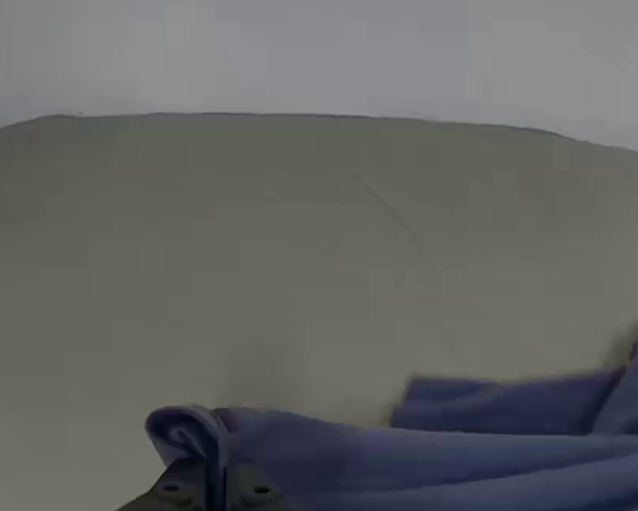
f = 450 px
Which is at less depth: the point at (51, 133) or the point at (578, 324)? the point at (578, 324)
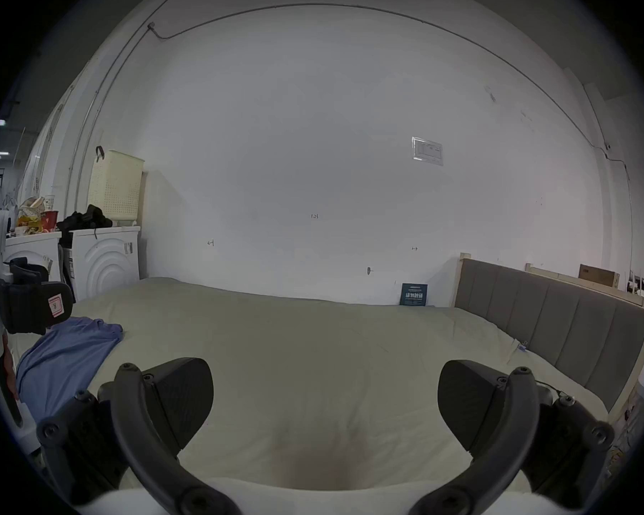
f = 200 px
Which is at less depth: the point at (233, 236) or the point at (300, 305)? the point at (300, 305)
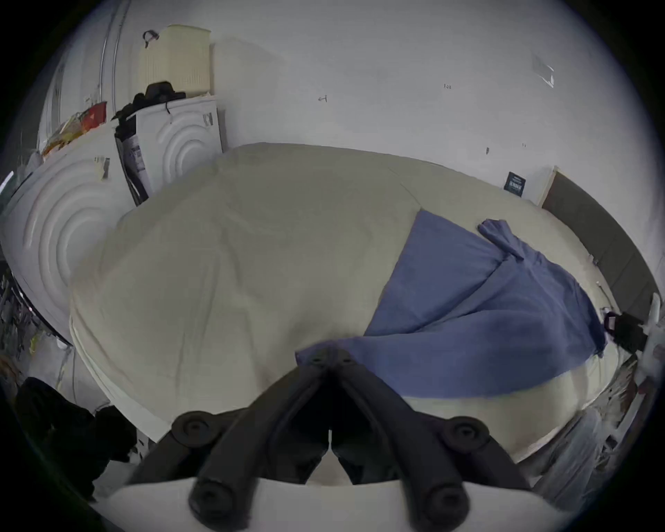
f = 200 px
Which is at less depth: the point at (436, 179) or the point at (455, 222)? the point at (455, 222)
